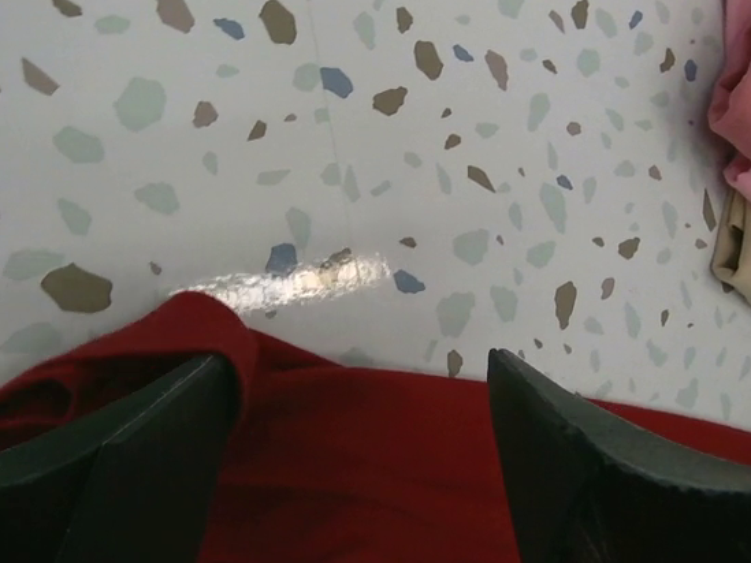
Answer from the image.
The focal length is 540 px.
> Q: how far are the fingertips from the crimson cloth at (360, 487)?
The Euclidean distance from the gripper fingertips to the crimson cloth at (360, 487) is 3.1 inches.
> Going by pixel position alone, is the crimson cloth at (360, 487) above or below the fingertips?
In the photo, the crimson cloth at (360, 487) is below the fingertips.
